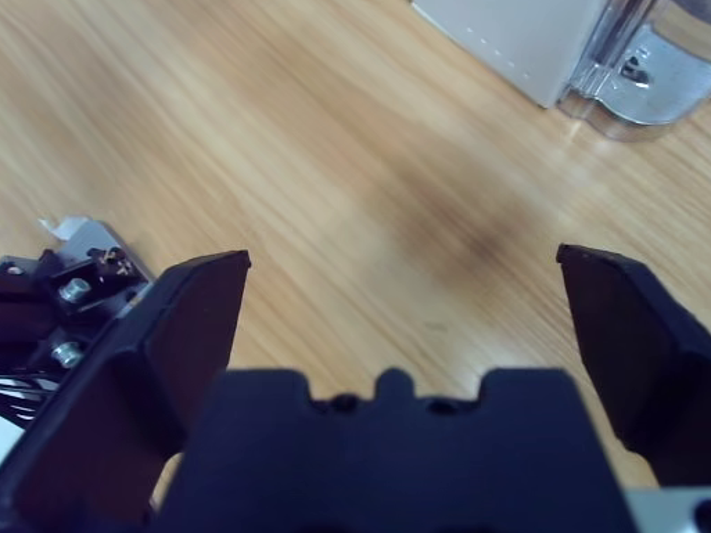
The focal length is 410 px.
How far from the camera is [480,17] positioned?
0.242 meters

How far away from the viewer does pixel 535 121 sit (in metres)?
0.262

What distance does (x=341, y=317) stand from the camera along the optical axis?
0.275 metres

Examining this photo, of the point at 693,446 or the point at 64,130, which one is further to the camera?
the point at 64,130

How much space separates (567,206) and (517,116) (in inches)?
2.69

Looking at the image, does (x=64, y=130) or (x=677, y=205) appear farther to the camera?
(x=64, y=130)

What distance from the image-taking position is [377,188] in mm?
280

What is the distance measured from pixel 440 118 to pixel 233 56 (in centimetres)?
16.3

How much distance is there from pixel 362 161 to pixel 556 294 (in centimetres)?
15.5

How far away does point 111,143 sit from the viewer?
1.087 feet

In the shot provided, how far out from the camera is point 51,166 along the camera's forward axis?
13.43 inches

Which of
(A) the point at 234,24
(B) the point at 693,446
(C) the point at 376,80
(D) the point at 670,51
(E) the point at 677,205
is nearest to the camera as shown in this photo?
(B) the point at 693,446

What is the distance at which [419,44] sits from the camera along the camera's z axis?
28.7 cm

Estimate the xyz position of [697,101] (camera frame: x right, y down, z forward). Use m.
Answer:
(0.180, -0.087, 0.201)

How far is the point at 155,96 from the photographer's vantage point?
328mm

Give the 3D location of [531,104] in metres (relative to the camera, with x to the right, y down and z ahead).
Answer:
(0.116, -0.107, 0.264)

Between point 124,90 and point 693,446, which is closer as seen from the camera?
point 693,446

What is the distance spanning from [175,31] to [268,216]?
0.558 ft

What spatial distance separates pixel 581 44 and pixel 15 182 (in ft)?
1.351

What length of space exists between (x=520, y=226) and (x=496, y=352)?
82mm

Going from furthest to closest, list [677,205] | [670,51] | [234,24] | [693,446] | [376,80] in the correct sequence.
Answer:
[234,24], [376,80], [677,205], [670,51], [693,446]

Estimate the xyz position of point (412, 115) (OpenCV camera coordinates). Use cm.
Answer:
(3.9, -10.4, 28.1)

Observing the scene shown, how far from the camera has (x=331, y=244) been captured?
0.926ft
